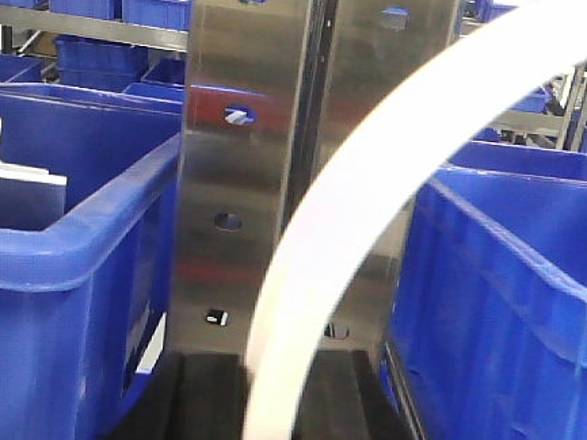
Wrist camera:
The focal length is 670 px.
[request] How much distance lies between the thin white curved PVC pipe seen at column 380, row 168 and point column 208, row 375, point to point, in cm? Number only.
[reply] 4.1
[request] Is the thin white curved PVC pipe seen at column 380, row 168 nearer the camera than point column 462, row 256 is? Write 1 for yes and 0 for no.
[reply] 1
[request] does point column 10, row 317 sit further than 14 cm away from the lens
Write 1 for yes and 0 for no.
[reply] 1
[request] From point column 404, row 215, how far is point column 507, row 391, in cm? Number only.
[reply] 10.3
